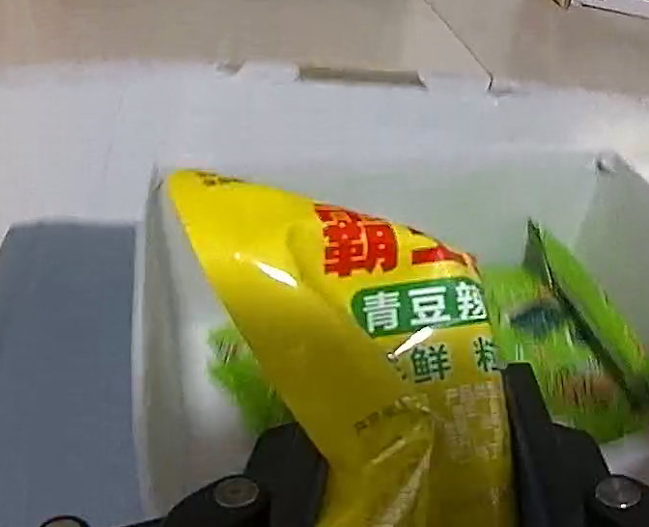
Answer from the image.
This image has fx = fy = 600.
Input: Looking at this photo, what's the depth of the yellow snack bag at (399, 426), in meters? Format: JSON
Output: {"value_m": 0.09}
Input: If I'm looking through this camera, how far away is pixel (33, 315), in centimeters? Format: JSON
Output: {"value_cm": 36}
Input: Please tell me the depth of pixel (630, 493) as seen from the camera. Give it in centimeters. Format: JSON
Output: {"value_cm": 7}
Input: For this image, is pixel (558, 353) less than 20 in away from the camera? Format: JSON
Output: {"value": true}
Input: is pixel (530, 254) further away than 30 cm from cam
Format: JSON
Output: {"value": true}
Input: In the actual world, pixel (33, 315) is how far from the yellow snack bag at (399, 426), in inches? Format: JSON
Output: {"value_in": 14}
